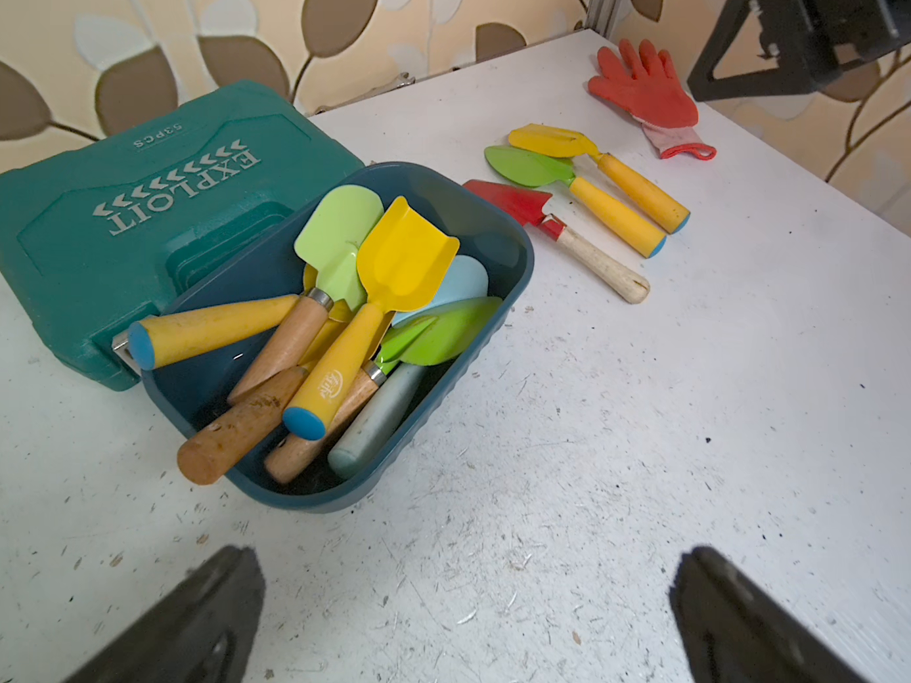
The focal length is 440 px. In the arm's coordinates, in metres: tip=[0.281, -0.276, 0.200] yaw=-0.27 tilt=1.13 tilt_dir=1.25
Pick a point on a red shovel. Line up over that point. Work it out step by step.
Red shovel: pixel (520, 201)
Going straight down, the gripper lands at: (434, 638)
Gap right in the picture ≈ 0.067 m
Gap up in the picture ≈ 0.317 m
Picture right, in the arm's axes = (cos(yaw), sin(yaw)) = (cos(-0.27), sin(-0.27)) = (0.964, -0.267)
Picture up, in the arm's axes = (-sin(yaw), cos(yaw)) = (0.267, 0.964)
Move = gap right × picture right + gap up × picture up = 0.067 × (0.964, -0.267) + 0.317 × (0.267, 0.964) = (0.149, 0.288) m
New position = tip + move = (0.281, -0.276) + (0.149, 0.288) = (0.430, 0.012) m
Length of the move = √(0.149² + 0.288²) = 0.324 m
Lined up before moving (within 0.02 m)? 0.324 ≥ 0.02, so no
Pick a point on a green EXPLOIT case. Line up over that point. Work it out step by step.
Green EXPLOIT case: pixel (113, 224)
Going straight down, the gripper lands at: (434, 638)
Gap right in the picture ≈ -0.241 m
Gap up in the picture ≈ 0.225 m
Picture right, in the arm's axes = (cos(yaw), sin(yaw)) = (cos(-0.27), sin(-0.27)) = (0.964, -0.267)
Picture up, in the arm's axes = (-sin(yaw), cos(yaw)) = (0.267, 0.964)
Move = gap right × picture right + gap up × picture up = -0.241 × (0.964, -0.267) + 0.225 × (0.267, 0.964) = (-0.172, 0.281) m
New position = tip + move = (0.281, -0.276) + (-0.172, 0.281) = (0.109, 0.005) m
Length of the move = √((-0.172)² + 0.281²) = 0.329 m
Lined up before moving (within 0.02 m)? 0.329 ≥ 0.02, so no
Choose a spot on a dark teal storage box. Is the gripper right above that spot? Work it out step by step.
Dark teal storage box: pixel (188, 388)
Going straight down, the gripper lands at: (434, 638)
Gap right in the picture ≈ -0.158 m
Gap up in the picture ≈ 0.117 m
Picture right, in the arm's axes = (cos(yaw), sin(yaw)) = (cos(-0.27), sin(-0.27)) = (0.964, -0.267)
Picture up, in the arm's axes = (-sin(yaw), cos(yaw)) = (0.267, 0.964)
Move = gap right × picture right + gap up × picture up = -0.158 × (0.964, -0.267) + 0.117 × (0.267, 0.964) = (-0.121, 0.155) m
New position = tip + move = (0.281, -0.276) + (-0.121, 0.155) = (0.160, -0.121) m
Length of the move = √((-0.121)² + 0.155²) = 0.197 m
Lined up (within 0.02 m)? 0.197 ≥ 0.02, so no
